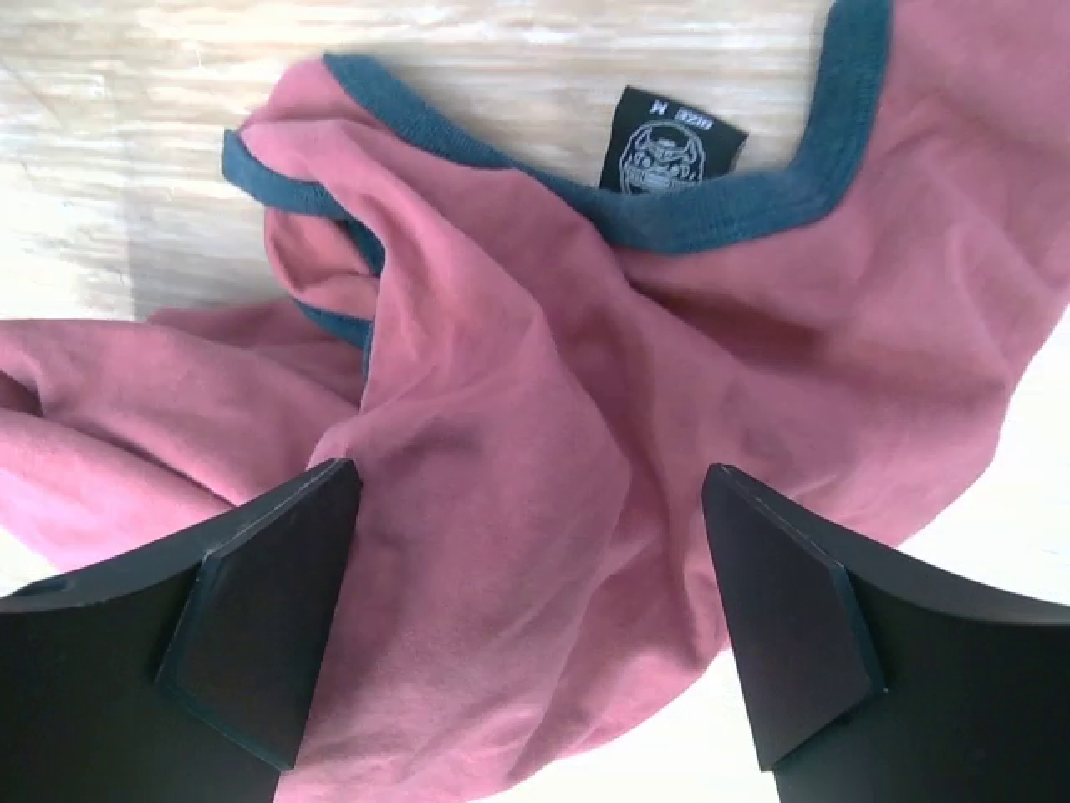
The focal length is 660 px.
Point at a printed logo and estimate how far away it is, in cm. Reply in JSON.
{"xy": [662, 158], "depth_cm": 18.4}
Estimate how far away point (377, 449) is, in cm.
14.3
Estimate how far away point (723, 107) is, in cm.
17.9
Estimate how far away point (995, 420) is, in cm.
15.5
